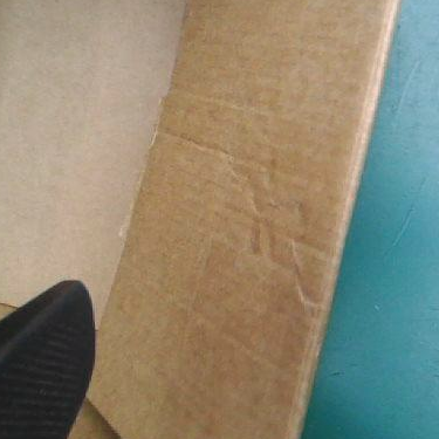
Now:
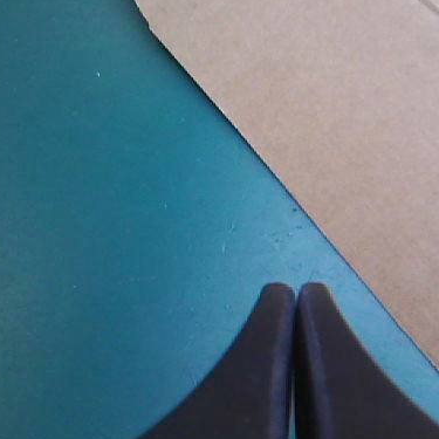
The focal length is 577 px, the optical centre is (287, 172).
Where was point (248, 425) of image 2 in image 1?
on the gripper
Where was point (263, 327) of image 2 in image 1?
on the gripper
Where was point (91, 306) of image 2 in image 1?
out of view
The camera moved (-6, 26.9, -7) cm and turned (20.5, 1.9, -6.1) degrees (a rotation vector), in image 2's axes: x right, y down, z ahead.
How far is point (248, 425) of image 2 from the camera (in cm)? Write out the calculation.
In image 1: it moves with the camera, so can't triangulate
Estimated depth ≈ 7.0 cm
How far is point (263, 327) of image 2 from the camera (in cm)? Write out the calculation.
In image 1: it moves with the camera, so can't triangulate
Estimated depth ≈ 9.7 cm
